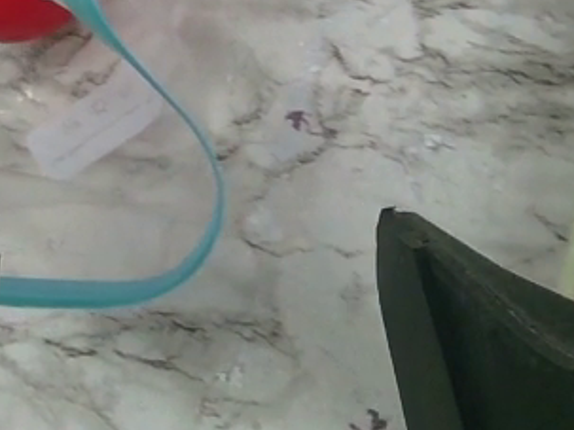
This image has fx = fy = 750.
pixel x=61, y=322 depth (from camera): 14.7 in.
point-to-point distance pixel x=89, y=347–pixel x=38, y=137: 4.4 in.
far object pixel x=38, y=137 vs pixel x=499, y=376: Pixel x=38, y=137.
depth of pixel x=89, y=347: 14.6 in.
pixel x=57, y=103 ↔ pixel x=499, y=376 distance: 13.0 in.
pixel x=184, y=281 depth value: 13.8 in.
